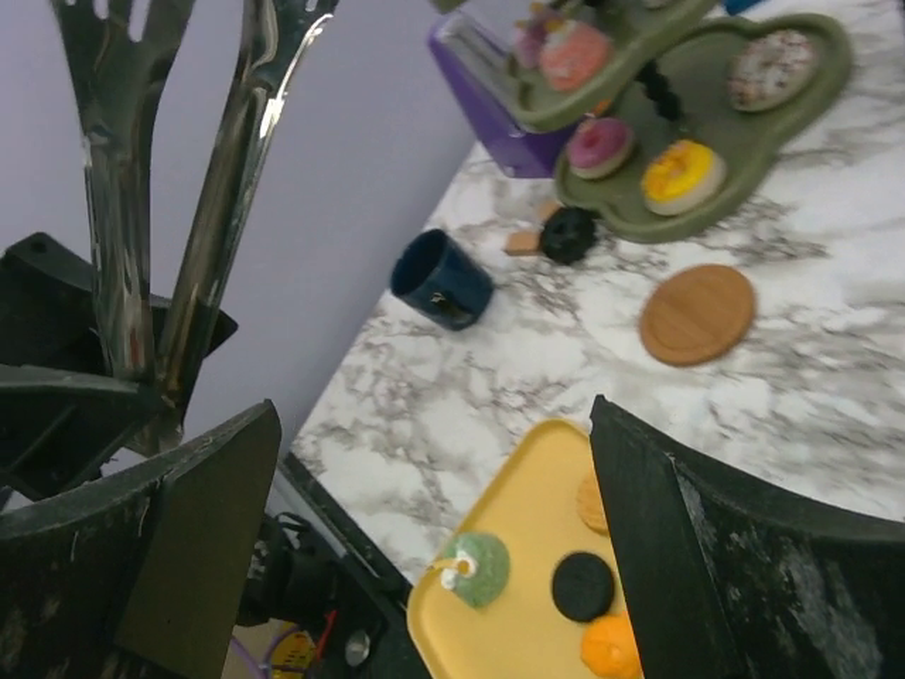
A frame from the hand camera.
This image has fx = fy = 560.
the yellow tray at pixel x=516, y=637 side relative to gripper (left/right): right
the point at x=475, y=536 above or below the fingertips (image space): below
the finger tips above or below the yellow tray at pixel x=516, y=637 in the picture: above
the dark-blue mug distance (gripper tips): 430 mm
